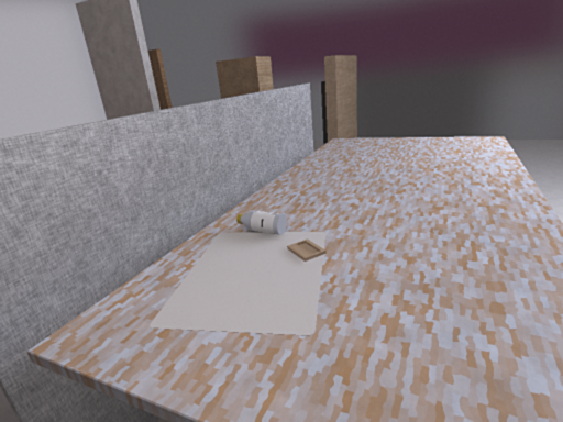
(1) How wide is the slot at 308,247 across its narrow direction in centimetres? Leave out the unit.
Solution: 3
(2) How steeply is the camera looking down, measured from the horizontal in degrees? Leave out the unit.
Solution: 22
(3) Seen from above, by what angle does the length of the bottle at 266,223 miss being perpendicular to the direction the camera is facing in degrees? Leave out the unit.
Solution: 28
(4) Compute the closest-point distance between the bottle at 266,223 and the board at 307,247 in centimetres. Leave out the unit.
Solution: 7
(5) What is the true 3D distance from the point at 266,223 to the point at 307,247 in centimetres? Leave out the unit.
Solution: 14
